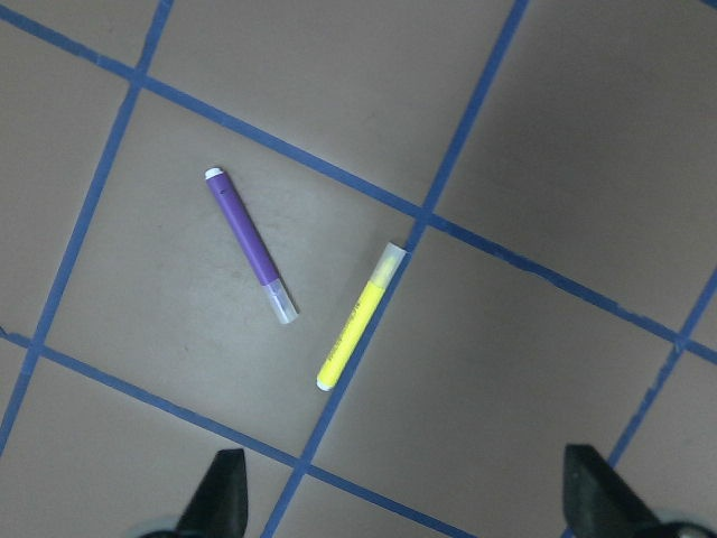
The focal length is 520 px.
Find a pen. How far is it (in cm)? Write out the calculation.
Pixel: (220, 185)
Edges: (211, 168), (292, 320)
Apparent span = √((292 − 211)² + (320 − 168)²) = 172 px
Actual span ≈ 13.4 cm
Depth = focal length × actual span ÷ apparent span = 520 × 13.4 ÷ 172 = 40.5 cm
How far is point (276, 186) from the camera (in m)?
0.399
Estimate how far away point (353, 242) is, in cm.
40.8
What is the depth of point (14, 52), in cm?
37.8
